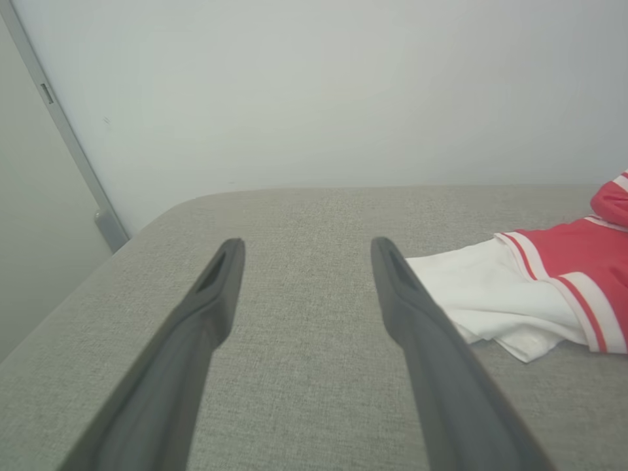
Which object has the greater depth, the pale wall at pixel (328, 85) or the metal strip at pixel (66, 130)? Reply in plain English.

Between the pale wall at pixel (328, 85) and the metal strip at pixel (66, 130), the more distant from the lens is the metal strip.

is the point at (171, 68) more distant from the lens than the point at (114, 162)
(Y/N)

N

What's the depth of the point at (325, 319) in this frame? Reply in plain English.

The camera is separated from the point at (325, 319) by 23.5 centimetres.

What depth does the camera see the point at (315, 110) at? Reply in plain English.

Seen from the camera, the point at (315, 110) lies at a depth of 53.2 centimetres.

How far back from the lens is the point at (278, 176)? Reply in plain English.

The point at (278, 176) has a depth from the camera of 62.3 centimetres.

